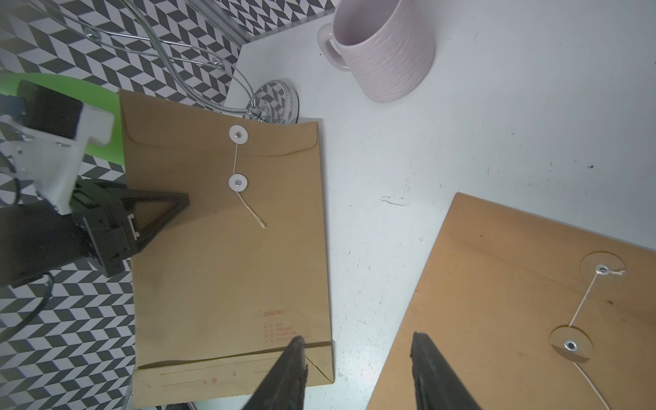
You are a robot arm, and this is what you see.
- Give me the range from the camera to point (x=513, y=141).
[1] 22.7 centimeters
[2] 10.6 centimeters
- 1
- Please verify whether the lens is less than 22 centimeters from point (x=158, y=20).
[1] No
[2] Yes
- 1
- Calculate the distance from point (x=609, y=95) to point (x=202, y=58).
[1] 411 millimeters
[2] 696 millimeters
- 2
